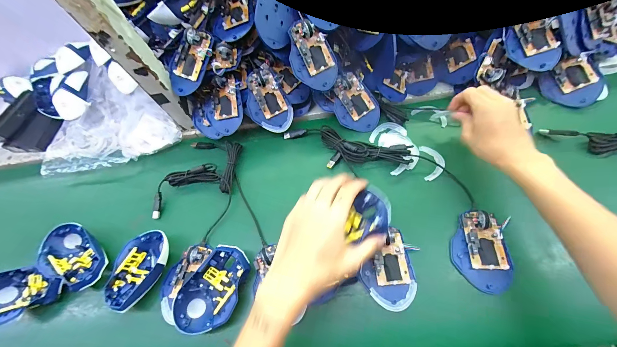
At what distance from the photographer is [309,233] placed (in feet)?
0.922

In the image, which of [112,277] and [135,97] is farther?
[135,97]

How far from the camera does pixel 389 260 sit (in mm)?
377

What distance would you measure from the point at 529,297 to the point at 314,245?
31.7 cm

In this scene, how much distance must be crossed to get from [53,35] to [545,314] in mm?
1819

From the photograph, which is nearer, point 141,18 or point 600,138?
point 600,138

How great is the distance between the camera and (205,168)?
467mm

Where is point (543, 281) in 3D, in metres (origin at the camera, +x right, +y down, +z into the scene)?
(0.313, 0.144, 0.350)

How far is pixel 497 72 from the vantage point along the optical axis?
421mm

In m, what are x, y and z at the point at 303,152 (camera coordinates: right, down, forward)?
(-0.009, -0.039, 0.491)

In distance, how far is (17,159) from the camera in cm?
59.8

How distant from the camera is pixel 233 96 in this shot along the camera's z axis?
46.3cm

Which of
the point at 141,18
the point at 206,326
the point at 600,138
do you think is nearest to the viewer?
the point at 206,326

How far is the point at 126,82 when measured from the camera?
0.529 m

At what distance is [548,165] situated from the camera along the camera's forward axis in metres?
0.315

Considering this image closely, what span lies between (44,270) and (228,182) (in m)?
0.309

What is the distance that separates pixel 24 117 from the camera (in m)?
0.575

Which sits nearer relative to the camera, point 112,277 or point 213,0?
point 112,277

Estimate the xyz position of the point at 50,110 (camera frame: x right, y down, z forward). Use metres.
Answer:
(-0.561, -0.136, 0.571)

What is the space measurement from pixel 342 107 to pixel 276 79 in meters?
0.127

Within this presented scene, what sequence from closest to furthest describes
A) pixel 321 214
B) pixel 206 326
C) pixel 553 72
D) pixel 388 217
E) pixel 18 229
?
1. pixel 321 214
2. pixel 388 217
3. pixel 206 326
4. pixel 553 72
5. pixel 18 229

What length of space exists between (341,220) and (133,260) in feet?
1.151

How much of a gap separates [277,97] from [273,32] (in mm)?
104
